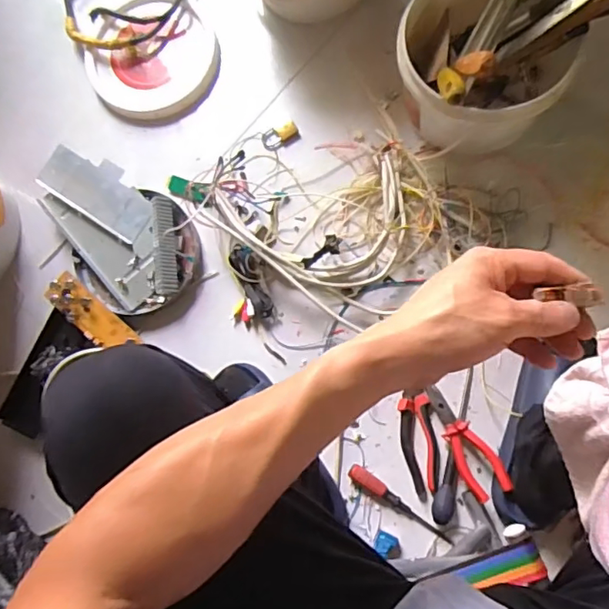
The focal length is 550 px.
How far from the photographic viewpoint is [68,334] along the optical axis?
2.794 ft

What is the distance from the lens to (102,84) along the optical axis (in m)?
0.941

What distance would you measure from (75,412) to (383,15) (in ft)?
2.673

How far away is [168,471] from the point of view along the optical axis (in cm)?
31.2

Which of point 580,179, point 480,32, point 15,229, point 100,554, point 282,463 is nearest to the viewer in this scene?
point 100,554

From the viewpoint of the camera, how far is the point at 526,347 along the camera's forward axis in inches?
15.27

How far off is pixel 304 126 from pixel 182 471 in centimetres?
70.7

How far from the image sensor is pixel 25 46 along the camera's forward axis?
99.0 centimetres

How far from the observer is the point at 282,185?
2.885 ft

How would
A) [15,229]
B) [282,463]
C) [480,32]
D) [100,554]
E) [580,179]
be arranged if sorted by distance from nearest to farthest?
[100,554] < [282,463] < [480,32] < [580,179] < [15,229]

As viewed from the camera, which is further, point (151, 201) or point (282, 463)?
point (151, 201)

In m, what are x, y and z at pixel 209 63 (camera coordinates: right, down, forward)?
(-0.161, -0.407, 0.932)

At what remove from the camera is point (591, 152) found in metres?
0.820

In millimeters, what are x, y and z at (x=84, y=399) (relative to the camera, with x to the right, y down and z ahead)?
(-152, 65, 377)

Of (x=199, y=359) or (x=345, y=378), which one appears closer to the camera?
(x=345, y=378)

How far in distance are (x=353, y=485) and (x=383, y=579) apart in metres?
0.314

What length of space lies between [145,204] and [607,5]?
0.674m

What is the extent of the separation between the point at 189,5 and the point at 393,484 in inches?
33.44

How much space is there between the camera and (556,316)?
36.1 centimetres

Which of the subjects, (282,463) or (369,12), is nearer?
(282,463)

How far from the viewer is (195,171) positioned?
916 millimetres

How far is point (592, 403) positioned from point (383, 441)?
1.155 feet

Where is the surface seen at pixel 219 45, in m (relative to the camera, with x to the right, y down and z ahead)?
(-0.145, -0.441, 0.938)
